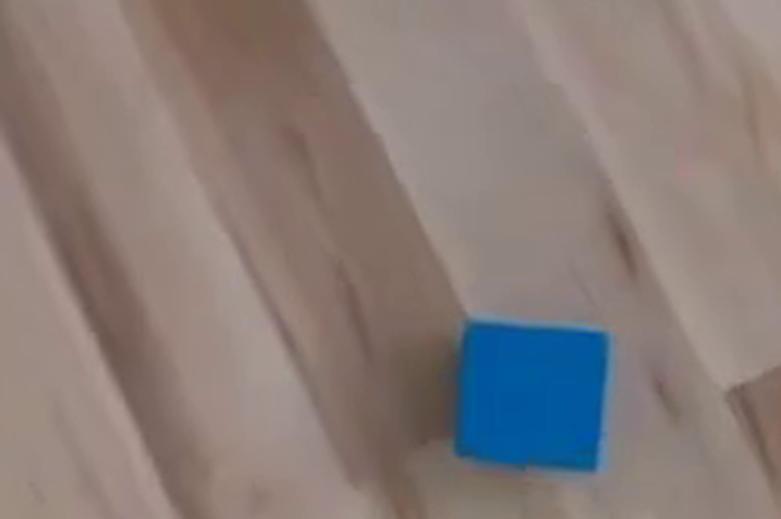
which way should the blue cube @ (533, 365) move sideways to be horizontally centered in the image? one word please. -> left
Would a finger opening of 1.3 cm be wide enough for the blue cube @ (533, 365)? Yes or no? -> no
